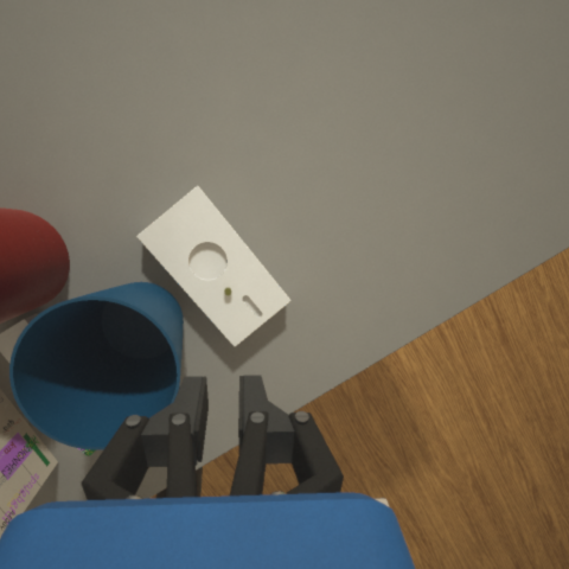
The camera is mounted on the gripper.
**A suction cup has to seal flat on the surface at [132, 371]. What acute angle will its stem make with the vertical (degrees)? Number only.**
85

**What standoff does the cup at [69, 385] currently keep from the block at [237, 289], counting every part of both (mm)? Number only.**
14

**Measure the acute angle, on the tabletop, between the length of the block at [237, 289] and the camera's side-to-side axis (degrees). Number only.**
52

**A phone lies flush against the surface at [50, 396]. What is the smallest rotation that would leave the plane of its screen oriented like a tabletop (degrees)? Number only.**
85

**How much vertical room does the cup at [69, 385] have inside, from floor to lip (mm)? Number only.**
119

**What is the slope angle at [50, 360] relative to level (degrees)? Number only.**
85

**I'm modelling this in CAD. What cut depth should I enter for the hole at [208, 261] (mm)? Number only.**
6

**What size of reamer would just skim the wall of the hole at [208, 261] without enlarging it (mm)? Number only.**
34

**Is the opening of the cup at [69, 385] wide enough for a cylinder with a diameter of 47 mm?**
Yes

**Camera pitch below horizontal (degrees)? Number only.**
76

